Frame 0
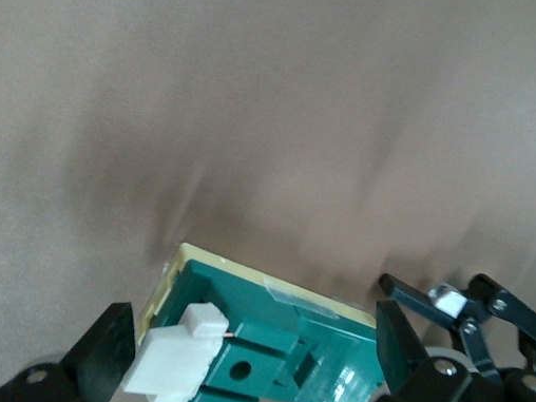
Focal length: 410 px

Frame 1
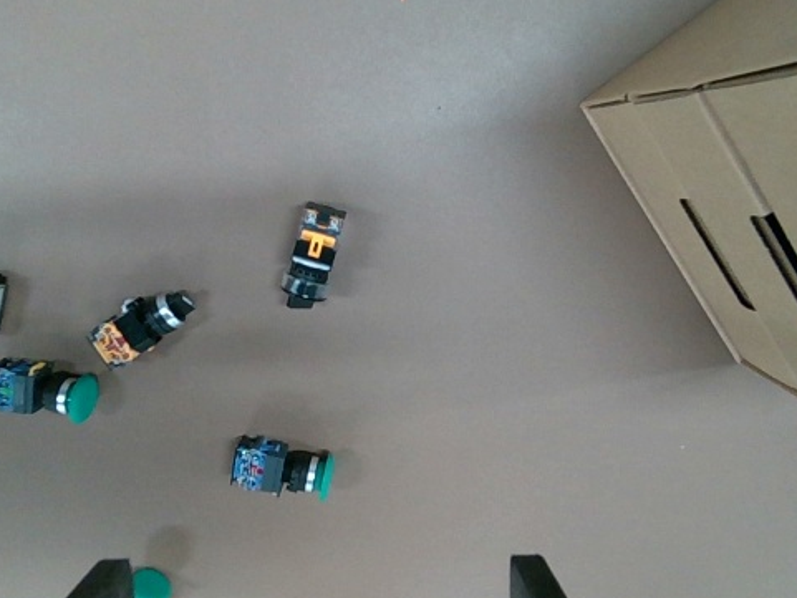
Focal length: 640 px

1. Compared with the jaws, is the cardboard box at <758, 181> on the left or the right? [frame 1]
right
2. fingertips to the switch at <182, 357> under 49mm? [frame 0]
yes
